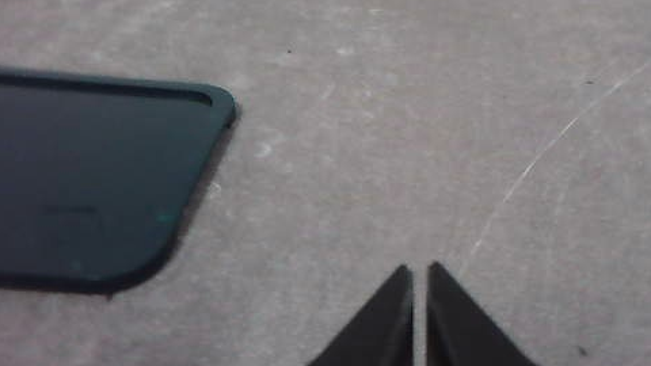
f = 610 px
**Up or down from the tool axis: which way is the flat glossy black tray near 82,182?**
down

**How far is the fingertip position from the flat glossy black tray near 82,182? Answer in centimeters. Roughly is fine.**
24 centimeters

